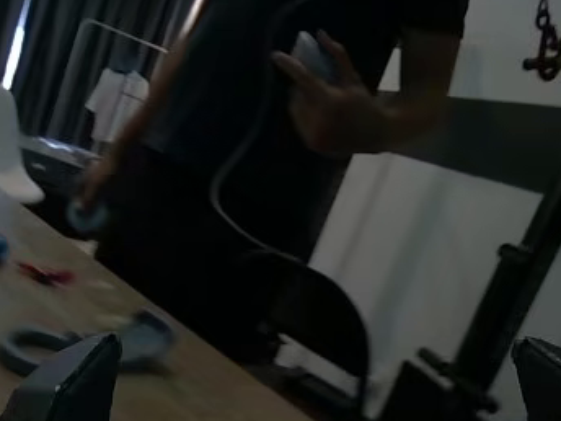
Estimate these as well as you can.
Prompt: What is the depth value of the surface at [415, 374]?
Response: 96.2cm

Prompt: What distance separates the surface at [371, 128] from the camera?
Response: 84.1cm

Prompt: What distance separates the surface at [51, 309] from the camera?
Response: 55.7cm

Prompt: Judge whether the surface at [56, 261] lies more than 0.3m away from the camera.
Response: yes

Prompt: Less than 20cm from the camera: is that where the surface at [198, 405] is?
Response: no

